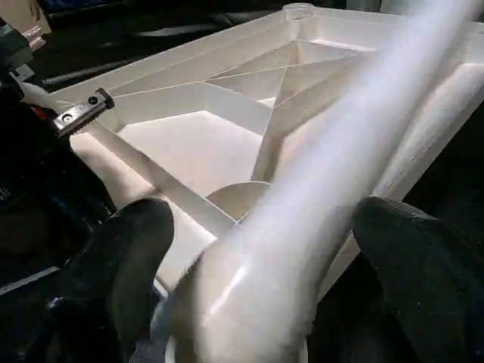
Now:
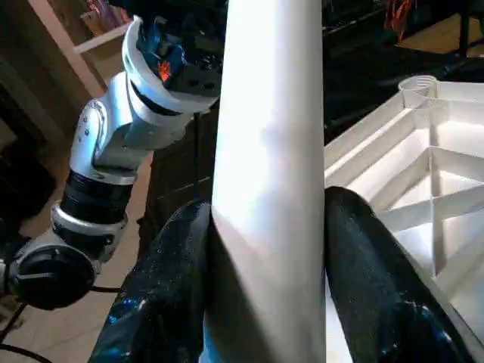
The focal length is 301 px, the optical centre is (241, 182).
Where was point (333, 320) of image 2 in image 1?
[184, 164]
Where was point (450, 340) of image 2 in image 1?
on the gripper
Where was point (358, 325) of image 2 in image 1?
on the gripper
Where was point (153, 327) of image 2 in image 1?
on the gripper
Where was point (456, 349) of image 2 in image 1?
on the gripper
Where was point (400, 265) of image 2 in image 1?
on the gripper
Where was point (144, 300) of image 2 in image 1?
on the gripper
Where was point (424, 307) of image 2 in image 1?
on the gripper
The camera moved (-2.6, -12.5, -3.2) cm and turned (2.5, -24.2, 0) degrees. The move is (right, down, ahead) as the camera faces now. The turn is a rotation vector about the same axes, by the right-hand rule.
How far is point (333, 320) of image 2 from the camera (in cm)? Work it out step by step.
In image 1: (184, 164)
Lens distortion: small
With the camera's turn undone = (184, 164) rotated by (-2.5, 24.2, 0) degrees = (313, 177)
Parallax in y = 177 - 320 = -143 px
Pixels from centre = 177 - 182 = -5 px
Depth = (focal length * move down - pixels from centre * move ahead) / parallax = (301 * (-12.5) - (-5) * (-3.2)) / (-143) = (-3762.5 - 16) / (-143) = -3778.5 / (-143) = 26.4 cm
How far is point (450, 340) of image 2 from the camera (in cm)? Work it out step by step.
In image 1: it moves with the camera, so can't triangulate
Estimated depth: about 5.3 cm
